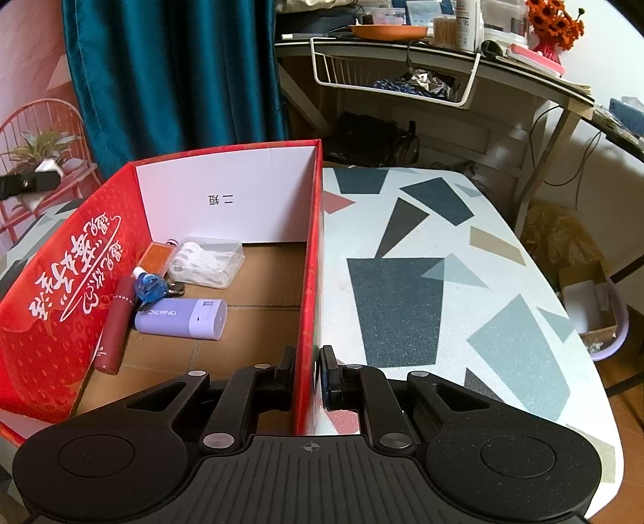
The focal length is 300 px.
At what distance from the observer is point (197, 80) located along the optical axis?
1.454 feet

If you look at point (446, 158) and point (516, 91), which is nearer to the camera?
point (516, 91)

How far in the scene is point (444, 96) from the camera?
0.497 meters

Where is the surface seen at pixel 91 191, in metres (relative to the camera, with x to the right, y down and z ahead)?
(-0.821, -0.345, 0.899)

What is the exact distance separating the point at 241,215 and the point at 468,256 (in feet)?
0.911

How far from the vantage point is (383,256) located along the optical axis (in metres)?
0.341

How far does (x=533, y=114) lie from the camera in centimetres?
67.9

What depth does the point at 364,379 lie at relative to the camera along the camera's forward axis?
0.088 metres

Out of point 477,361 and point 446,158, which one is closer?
point 477,361

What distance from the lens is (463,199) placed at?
0.441m

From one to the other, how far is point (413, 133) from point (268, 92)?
0.574m

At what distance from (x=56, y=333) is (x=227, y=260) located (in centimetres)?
18.5

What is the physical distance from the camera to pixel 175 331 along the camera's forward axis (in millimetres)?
251

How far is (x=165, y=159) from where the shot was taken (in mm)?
288

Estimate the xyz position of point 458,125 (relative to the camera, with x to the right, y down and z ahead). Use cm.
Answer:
(54.5, -56.1, 88.0)

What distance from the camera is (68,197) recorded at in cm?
82.0

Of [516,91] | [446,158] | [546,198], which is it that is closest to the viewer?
[516,91]

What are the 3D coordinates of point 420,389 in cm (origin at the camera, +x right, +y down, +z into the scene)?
(3.3, 3.1, 7.9)

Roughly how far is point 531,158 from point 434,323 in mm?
916

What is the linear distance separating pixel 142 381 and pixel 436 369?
25.4 cm

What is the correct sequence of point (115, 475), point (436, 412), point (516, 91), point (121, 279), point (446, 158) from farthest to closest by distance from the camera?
point (446, 158) > point (516, 91) > point (121, 279) > point (436, 412) > point (115, 475)

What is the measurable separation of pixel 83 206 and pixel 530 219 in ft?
3.591

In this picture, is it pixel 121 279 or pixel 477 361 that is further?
pixel 121 279
